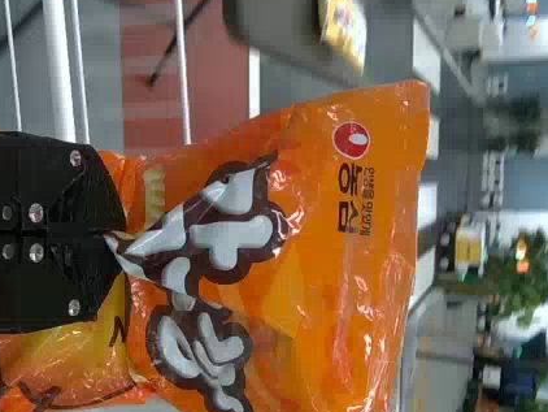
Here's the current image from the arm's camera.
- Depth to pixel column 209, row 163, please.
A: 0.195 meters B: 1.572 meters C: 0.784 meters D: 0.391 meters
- A
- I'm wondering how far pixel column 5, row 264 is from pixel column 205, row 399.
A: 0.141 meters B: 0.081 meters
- B
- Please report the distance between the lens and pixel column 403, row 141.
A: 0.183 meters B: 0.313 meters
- A
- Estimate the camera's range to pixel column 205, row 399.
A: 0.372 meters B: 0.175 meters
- B
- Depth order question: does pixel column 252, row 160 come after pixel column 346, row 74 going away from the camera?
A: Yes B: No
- B
